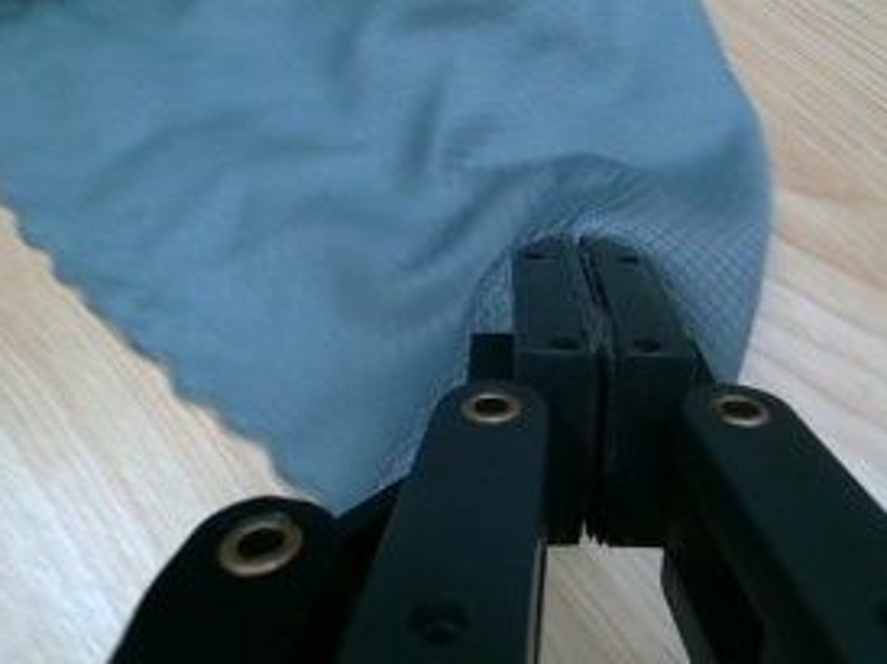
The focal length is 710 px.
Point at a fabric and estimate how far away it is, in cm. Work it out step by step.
Pixel: (338, 89)
Endpoints: (56, 261), (712, 41)
Size in the image = √((712 − 56)² + (261 − 41)²) = 692 px
Physical size ≈ 16.1 cm
Distance from the camera = focal length × physical size ÷ size in the image = 710 × 16.1 ÷ 692 = 16.5 cm
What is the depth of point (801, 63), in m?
0.19
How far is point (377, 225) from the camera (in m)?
0.15
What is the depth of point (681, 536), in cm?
7.5
